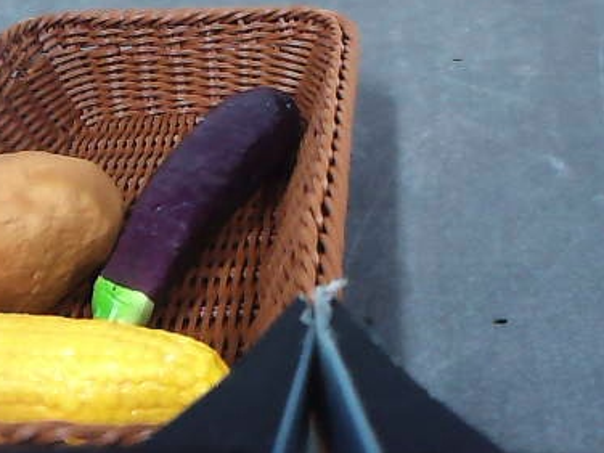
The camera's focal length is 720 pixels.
Imagine sliding the eggplant at (x=244, y=142) to where the potato at (x=2, y=232) is: how far left/right, up/down and forward/back does it go, by the camera's axes? Use cm. A rough figure will do.

left: 8cm; down: 3cm; back: 8cm

Going by the photo, to move the brown wicker basket at (x=106, y=85) to where the eggplant is, would you go right or left?

right

Estimate the width of the eggplant: is it above 6cm?

nope

So to get the potato to the brown wicker basket at (x=106, y=85), are we moving it closer to the camera or farther from the camera?

farther

The potato doesn't move. Which direction in the frame, up or down, does the brown wicker basket at (x=106, y=85) have to travel to reach it?

down

